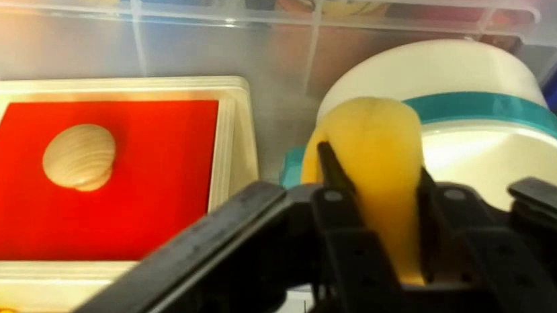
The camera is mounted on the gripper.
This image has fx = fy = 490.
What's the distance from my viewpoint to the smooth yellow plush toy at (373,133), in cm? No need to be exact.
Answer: 15 cm
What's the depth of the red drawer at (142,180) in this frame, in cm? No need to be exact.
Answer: 24 cm
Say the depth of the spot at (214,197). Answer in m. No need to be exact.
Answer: 0.23 m
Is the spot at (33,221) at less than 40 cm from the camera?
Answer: yep
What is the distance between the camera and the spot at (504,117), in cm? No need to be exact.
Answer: 21 cm
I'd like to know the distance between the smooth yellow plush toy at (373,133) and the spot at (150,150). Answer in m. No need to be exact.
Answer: 0.14 m
